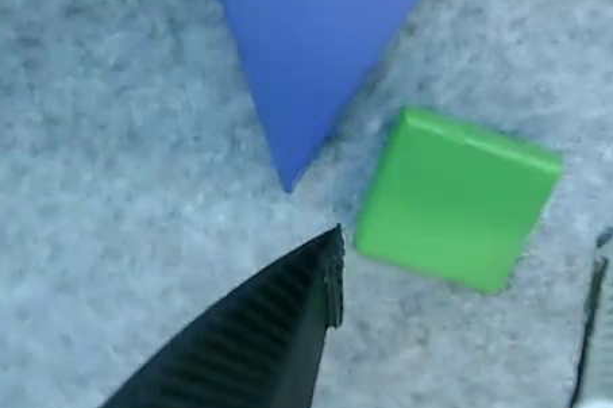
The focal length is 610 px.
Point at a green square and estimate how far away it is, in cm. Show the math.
Location: (458, 200)
Edges: (374, 175), (533, 226)
Apparent size = sqrt((533 - 374)^2 + (226 - 175)^2) = 167 px
Real size ≈ 3.6 cm
Distance = focal length * real size / apparent size = 610 * 3.6 / 167 = 13.1 cm
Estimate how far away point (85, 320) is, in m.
0.156
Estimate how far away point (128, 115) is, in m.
0.131
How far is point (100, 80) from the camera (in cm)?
12.8
